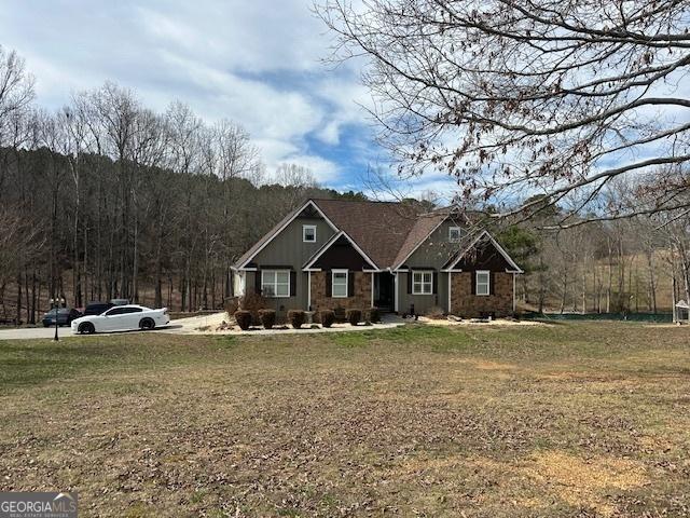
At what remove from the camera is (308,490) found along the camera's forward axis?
450cm

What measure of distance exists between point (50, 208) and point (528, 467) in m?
44.7

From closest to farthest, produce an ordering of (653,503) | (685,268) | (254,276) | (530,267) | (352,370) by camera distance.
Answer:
1. (653,503)
2. (352,370)
3. (254,276)
4. (685,268)
5. (530,267)

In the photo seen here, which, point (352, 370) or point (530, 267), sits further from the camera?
point (530, 267)

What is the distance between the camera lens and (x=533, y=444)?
19.4ft

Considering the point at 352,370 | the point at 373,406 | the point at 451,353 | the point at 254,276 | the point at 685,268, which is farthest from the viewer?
the point at 685,268

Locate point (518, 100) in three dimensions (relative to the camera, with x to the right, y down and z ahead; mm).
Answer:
(1995, -1821, 6152)

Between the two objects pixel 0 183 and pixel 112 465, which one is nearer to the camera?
pixel 112 465

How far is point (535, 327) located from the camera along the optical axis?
83.7ft

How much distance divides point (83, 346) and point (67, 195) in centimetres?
2776

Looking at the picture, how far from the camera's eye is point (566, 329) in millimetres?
24922

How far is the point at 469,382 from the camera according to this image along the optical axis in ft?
35.0

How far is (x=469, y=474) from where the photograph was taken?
4.89 metres

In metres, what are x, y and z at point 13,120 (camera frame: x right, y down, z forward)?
(-22.62, -9.45, 36.41)

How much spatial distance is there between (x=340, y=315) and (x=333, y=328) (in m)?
2.39

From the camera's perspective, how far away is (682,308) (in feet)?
116

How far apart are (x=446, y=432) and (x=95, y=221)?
4396 centimetres

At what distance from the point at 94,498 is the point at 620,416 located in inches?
258

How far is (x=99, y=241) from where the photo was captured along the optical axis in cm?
4259

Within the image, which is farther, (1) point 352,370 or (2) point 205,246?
(2) point 205,246

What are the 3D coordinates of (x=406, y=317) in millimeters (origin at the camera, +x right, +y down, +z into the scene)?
(3351, 3176, 28844)

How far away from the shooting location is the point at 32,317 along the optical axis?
3975cm

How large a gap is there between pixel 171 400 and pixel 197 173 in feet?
124
